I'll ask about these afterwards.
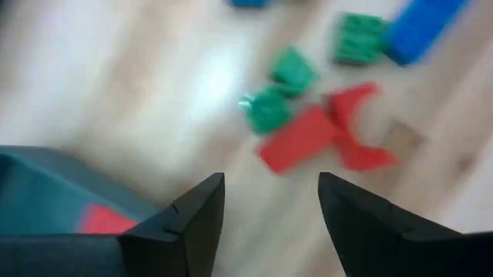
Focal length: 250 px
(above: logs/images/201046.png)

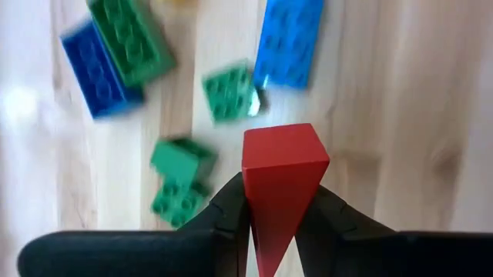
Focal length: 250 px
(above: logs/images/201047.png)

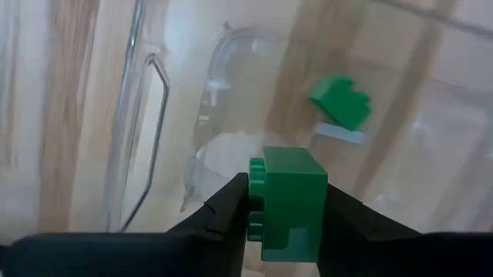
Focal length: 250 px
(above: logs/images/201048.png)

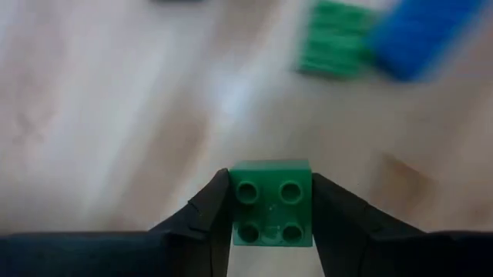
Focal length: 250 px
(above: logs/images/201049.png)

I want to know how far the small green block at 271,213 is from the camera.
Roughly 9.3 centimetres.
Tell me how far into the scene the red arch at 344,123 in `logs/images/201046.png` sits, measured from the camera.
Roughly 18.3 centimetres.
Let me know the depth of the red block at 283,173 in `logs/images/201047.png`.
Roughly 7.4 centimetres.
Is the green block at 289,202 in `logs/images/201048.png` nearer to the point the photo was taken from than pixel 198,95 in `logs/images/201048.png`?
Yes.
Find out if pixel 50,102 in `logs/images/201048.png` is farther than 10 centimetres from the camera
Yes.
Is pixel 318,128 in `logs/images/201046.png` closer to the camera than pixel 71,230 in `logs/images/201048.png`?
Yes.
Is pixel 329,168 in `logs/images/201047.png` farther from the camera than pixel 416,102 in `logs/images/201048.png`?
No.
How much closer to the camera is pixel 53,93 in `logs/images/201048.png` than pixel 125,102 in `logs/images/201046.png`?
2.8 centimetres.
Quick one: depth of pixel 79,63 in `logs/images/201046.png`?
Roughly 20.8 centimetres.
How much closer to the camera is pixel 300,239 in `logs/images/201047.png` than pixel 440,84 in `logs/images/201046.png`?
11.4 centimetres.
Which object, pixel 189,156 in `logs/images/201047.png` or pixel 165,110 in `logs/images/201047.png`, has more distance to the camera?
Pixel 165,110 in `logs/images/201047.png`.
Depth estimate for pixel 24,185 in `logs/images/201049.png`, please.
Roughly 16.1 centimetres.
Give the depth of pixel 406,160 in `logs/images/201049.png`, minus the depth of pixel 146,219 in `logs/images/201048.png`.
-7.0 centimetres.
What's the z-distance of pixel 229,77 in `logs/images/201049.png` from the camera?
Roughly 14.5 centimetres.
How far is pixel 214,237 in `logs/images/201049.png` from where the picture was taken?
Roughly 6.4 centimetres.
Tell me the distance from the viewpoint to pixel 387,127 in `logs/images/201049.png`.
Roughly 14.5 centimetres.
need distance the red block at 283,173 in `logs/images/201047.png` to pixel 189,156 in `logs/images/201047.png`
Roughly 9.3 centimetres.
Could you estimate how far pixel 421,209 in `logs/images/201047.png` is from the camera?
Roughly 15.5 centimetres.
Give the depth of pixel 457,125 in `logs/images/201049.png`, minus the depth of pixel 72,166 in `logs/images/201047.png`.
-7.5 centimetres.
